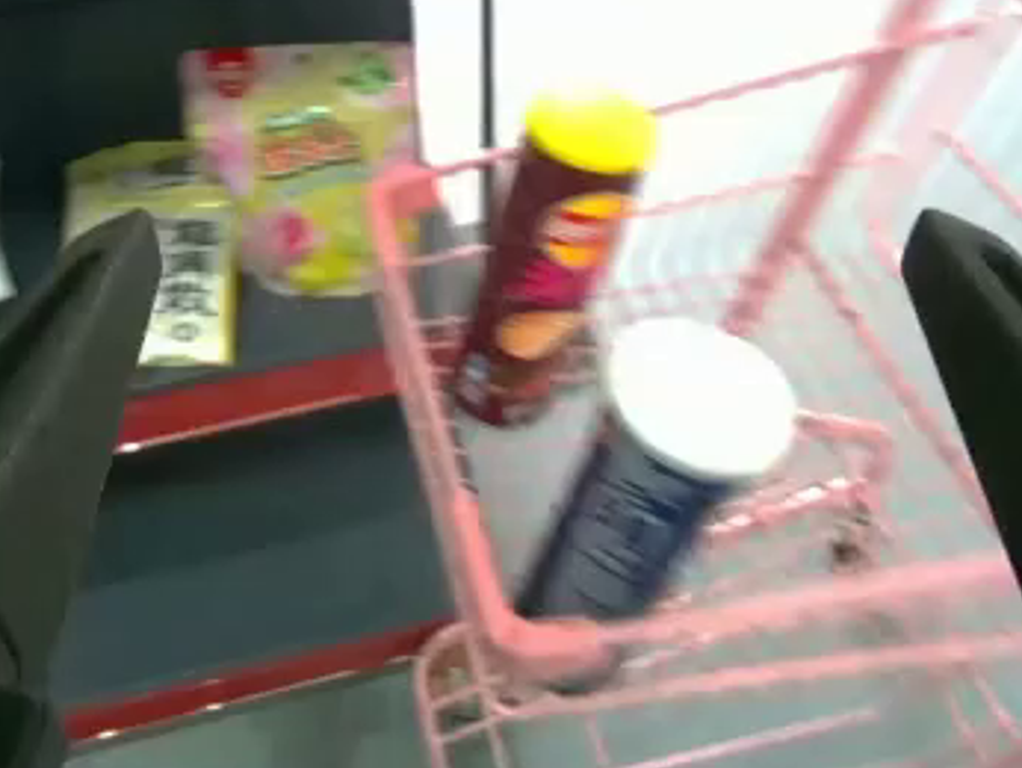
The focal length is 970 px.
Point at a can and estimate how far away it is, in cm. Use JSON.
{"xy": [589, 143], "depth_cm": 45.1}
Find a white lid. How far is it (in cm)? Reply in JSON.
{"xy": [701, 394], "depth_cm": 32.0}
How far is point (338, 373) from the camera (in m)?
0.761
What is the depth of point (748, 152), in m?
1.755
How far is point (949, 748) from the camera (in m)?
1.018
